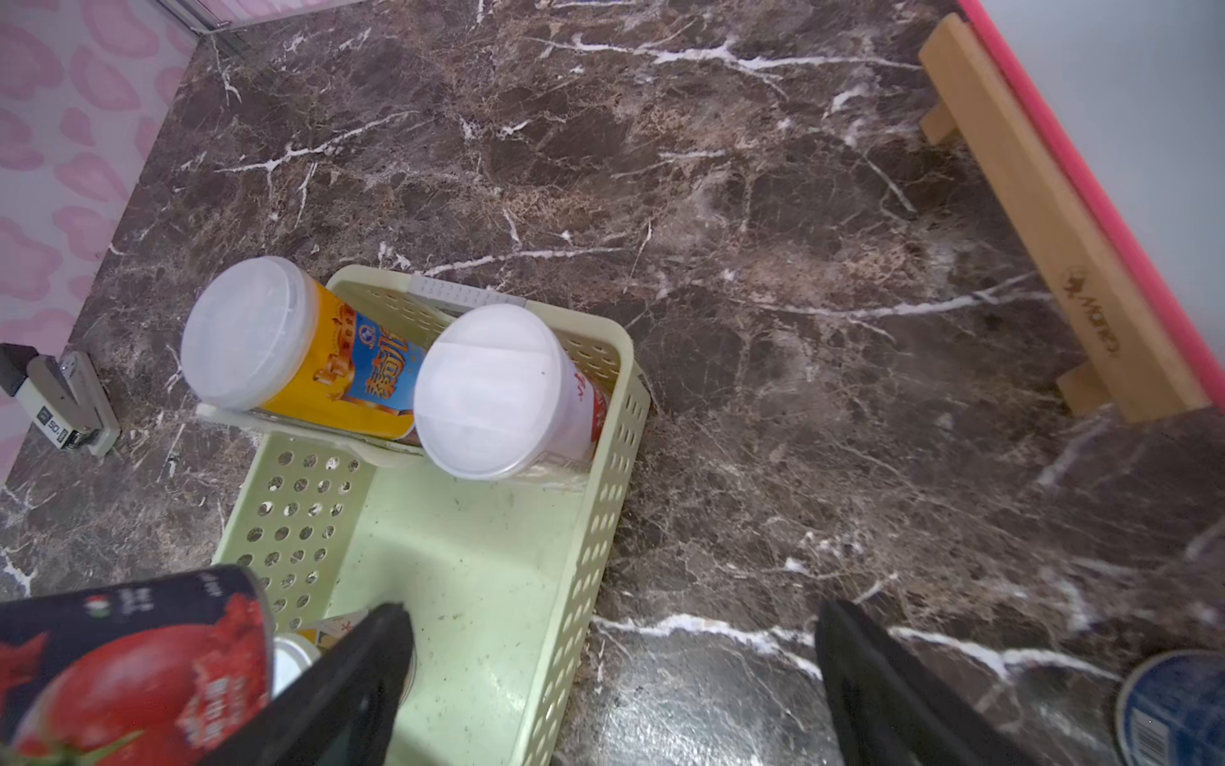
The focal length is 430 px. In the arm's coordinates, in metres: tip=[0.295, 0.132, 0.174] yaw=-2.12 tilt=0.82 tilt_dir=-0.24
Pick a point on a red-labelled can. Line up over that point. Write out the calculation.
Red-labelled can: at (134, 666)
Going straight down, the gripper lands at: (697, 571)
Gap right in the picture ~ -0.151 m
Gap up in the picture ~ -0.019 m
Picture right, in the arm's axes = (cos(yaw), sin(yaw)) = (cos(-2.12), sin(-2.12)) = (-0.522, -0.853)
Picture up, in the arm's axes = (-sin(yaw), cos(yaw)) = (0.853, -0.522)
Move = gap right * picture right + gap up * picture up = -0.151 * (-0.522, -0.853) + (-0.019) * (0.853, -0.522) = (0.063, 0.139) m
Goal = tip + move = (0.295, 0.132) + (0.063, 0.139) = (0.358, 0.271) m
Distance to move = sqrt(0.063**2 + 0.139**2) = 0.153 m
Lined up already (within 0.02 m)? 0.153 >= 0.02, so no
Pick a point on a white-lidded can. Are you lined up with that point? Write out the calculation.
White-lidded can: at (512, 410)
Going straight down, the gripper lands at: (697, 571)
Gap right in the picture ~ -0.050 m
Gap up in the picture ~ 0.059 m
Picture right, in the arm's axes = (cos(yaw), sin(yaw)) = (cos(-2.12), sin(-2.12)) = (-0.522, -0.853)
Picture up, in the arm's axes = (-sin(yaw), cos(yaw)) = (0.853, -0.522)
Move = gap right * picture right + gap up * picture up = -0.050 * (-0.522, -0.853) + 0.059 * (0.853, -0.522) = (0.076, 0.012) m
Goal = tip + move = (0.295, 0.132) + (0.076, 0.012) = (0.371, 0.144) m
Distance to move = sqrt(0.076**2 + 0.012**2) = 0.077 m
Lined up (within 0.02 m)? 0.077 >= 0.02, so no
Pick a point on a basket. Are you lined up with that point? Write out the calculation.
Basket: at (355, 528)
Going straight down, the gripper lands at: (697, 571)
Gap right in the picture ~ -0.244 m
Gap up in the picture ~ 0.019 m
Picture right, in the arm's axes = (cos(yaw), sin(yaw)) = (cos(-2.12), sin(-2.12)) = (-0.522, -0.853)
Picture up, in the arm's axes = (-sin(yaw), cos(yaw)) = (0.853, -0.522)
Move = gap right * picture right + gap up * picture up = -0.244 * (-0.522, -0.853) + 0.019 * (0.853, -0.522) = (0.144, 0.198) m
Goal = tip + move = (0.295, 0.132) + (0.144, 0.198) = (0.439, 0.330) m
Distance to move = sqrt(0.144**2 + 0.198**2) = 0.245 m
Lined up (within 0.02 m)? 0.245 >= 0.02, so no
